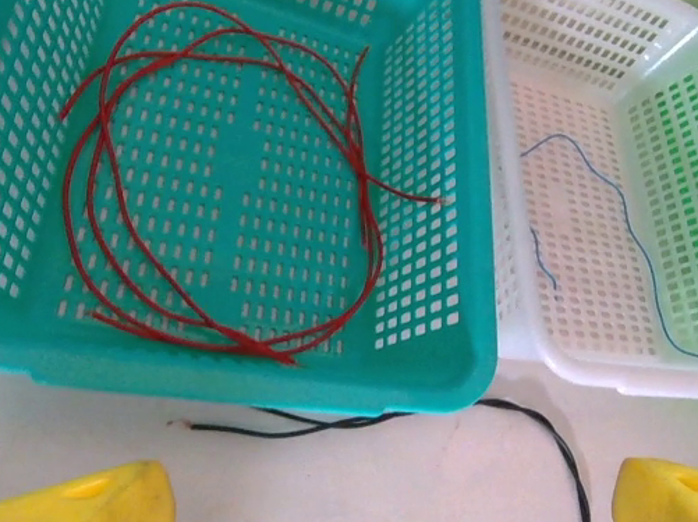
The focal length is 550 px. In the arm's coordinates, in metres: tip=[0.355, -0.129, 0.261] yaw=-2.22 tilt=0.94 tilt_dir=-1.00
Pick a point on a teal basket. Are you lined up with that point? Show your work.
Teal basket: pixel (216, 369)
Spot straight below the gripper: (204, 511)
Gap right in the image ≈ -0.016 m (measured parallel to the ground, though from here the point appears right of the landing spot)
Gap up in the image ≈ 0.051 m
Image right, in the arm's axes = (cos(yaw), sin(yaw)) = (cos(-2.22), sin(-2.22)) = (-0.605, -0.797)
Image up, in the arm's axes = (-sin(yaw), cos(yaw)) = (0.797, -0.605)
Move = gap right × image right + gap up × image up = -0.016 × (-0.605, -0.797) + 0.051 × (0.797, -0.605) = (0.050, -0.018) m
Goal = tip + move = (0.355, -0.129) + (0.050, -0.018) = (0.405, -0.147) m
Distance to move = √(0.050² + (-0.018)²) = 0.053 m
Lined up (within 0.02 m)? 0.053 ≥ 0.02, so no
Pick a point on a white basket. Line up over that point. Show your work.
White basket: pixel (662, 369)
Spot straight below the gripper: (204, 511)
Gap right in the image ≈ 0.243 m
Gap up in the image ≈ 0.077 m
Image right, in the arm's axes = (cos(yaw), sin(yaw)) = (cos(-2.22), sin(-2.22)) = (-0.605, -0.797)
Image up, in the arm's axes = (-sin(yaw), cos(yaw)) = (0.797, -0.605)
Move = gap right × image right + gap up × image up = 0.243 × (-0.605, -0.797) + 0.077 × (0.797, -0.605) = (-0.086, -0.240) m
Goal = tip + move = (0.355, -0.129) + (-0.086, -0.240) = (0.269, -0.369) m
Distance to move = √((-0.086)² + (-0.240)²) = 0.255 m
Lined up before the move (within 0.02 m)? 0.255 ≥ 0.02, so no
